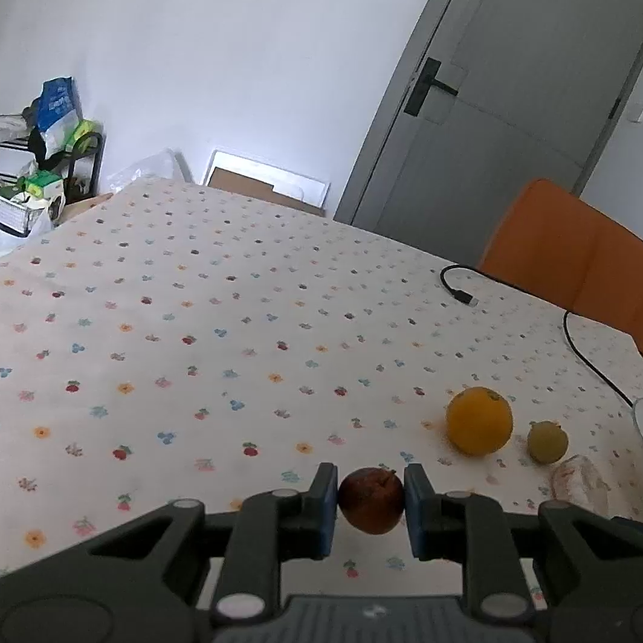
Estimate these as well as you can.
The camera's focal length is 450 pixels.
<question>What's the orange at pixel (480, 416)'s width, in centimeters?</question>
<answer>3.8</answer>
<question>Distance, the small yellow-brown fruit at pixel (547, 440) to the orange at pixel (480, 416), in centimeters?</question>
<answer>5.8</answer>
